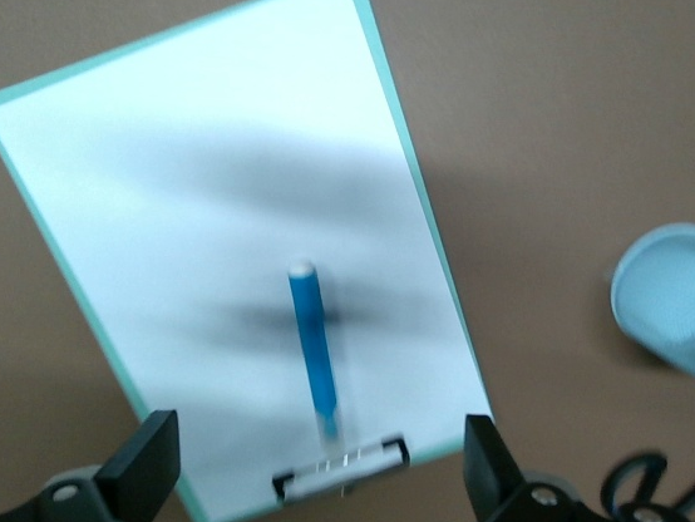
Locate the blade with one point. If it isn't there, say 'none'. none
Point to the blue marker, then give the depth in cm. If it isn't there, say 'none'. (315, 355), 31 cm
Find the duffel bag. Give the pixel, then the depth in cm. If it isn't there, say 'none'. none
